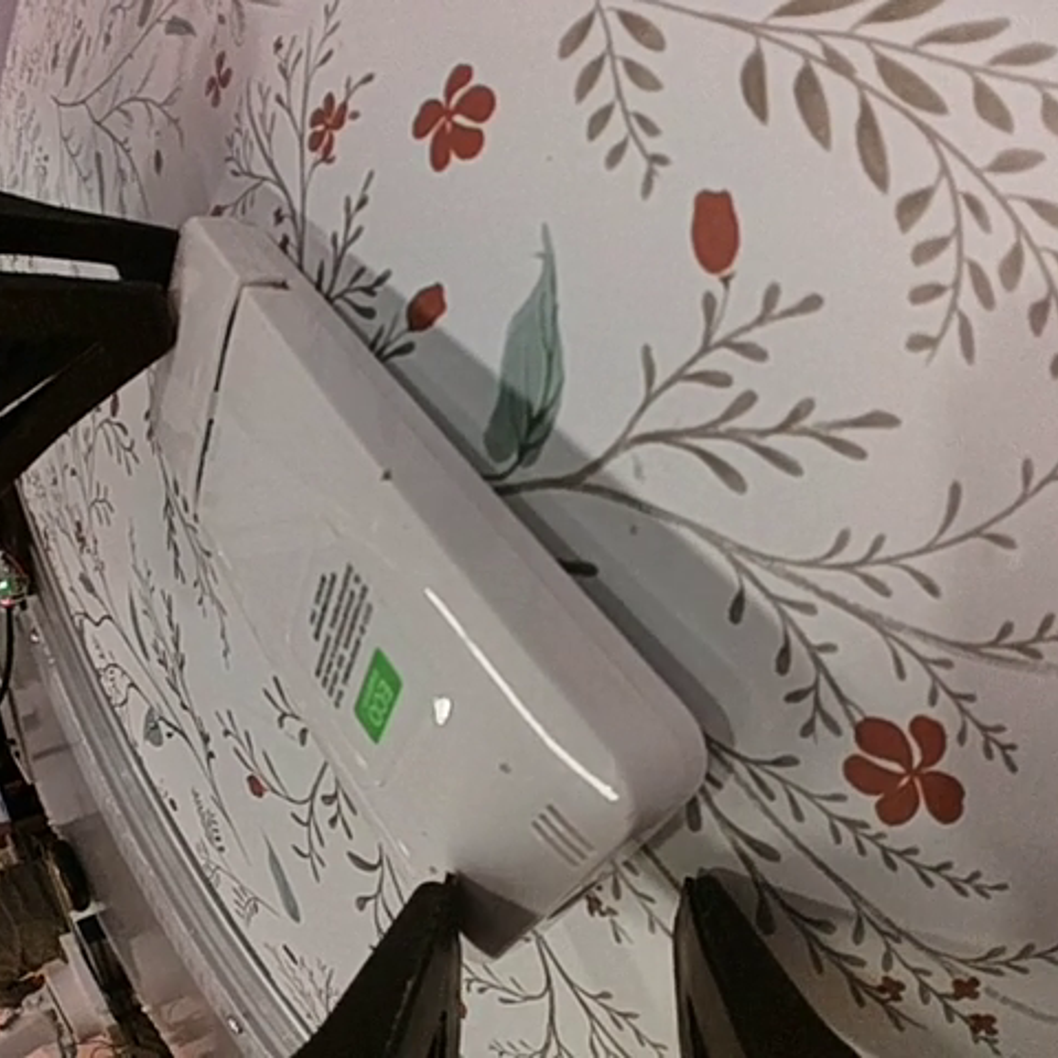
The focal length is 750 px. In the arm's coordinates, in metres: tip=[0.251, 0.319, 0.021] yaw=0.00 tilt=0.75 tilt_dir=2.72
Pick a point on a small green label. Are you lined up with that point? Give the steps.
Small green label: at (380, 693)
Spot straight below the gripper: (566, 914)
Offset right in the picture ≈ -0.023 m
Offset up in the picture ≈ 0.030 m
Picture right, in the arm's axes = (cos(yaw), sin(yaw)) = (cos(0.00), sin(0.00)) = (1.000, 0.000)
Picture up, in the arm's axes = (-sin(yaw), cos(yaw)) = (0.000, 1.000)
Move = offset right · picture right + offset up · picture up = -0.023 · (1.000, 0.000) + 0.030 · (0.000, 1.000) = (-0.023, 0.030) m
Goal = tip + move = (0.251, 0.319) + (-0.023, 0.030) = (0.228, 0.349) m
Distance to move = √((-0.023)² + 0.030²) = 0.038 m
Lined up (within 0.02 m)? 0.038 ≥ 0.02, so no
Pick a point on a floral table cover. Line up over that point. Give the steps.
Floral table cover: at (834, 318)
Spot straight below the gripper: (566, 914)
Offset right in the picture ≈ 0.029 m
Offset up in the picture ≈ 0.075 m
Picture right, in the arm's axes = (cos(yaw), sin(yaw)) = (cos(0.00), sin(0.00)) = (1.000, 0.000)
Picture up, in the arm's axes = (-sin(yaw), cos(yaw)) = (0.000, 1.000)
Move = offset right · picture right + offset up · picture up = 0.029 · (1.000, 0.000) + 0.075 · (0.000, 1.000) = (0.029, 0.075) m
Goal = tip + move = (0.251, 0.319) + (0.029, 0.075) = (0.280, 0.394) m
Distance to move = √(0.029² + 0.075²) = 0.080 m
Lined up before the move (within 0.02 m)? 0.080 ≥ 0.02, so no
